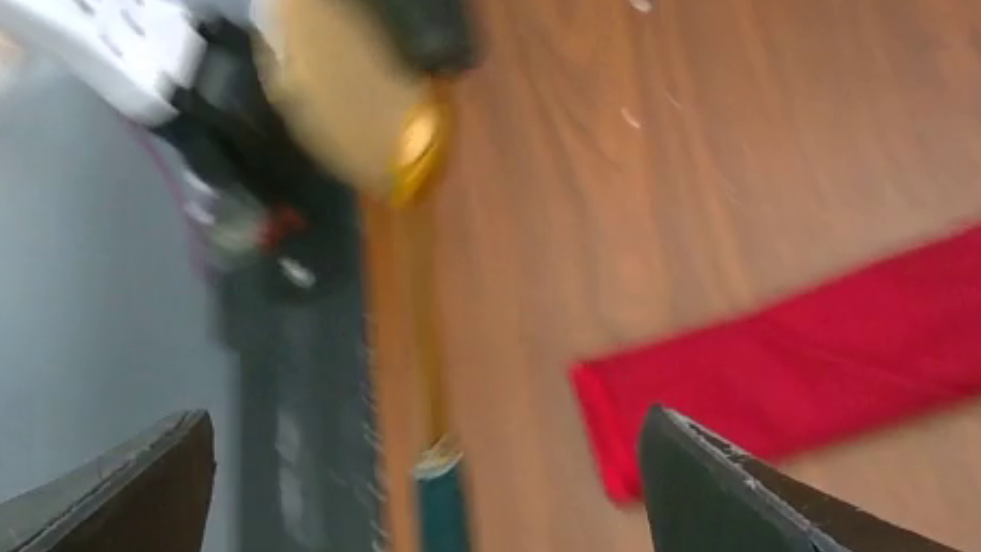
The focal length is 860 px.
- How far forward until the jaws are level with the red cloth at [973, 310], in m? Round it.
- 0.17 m
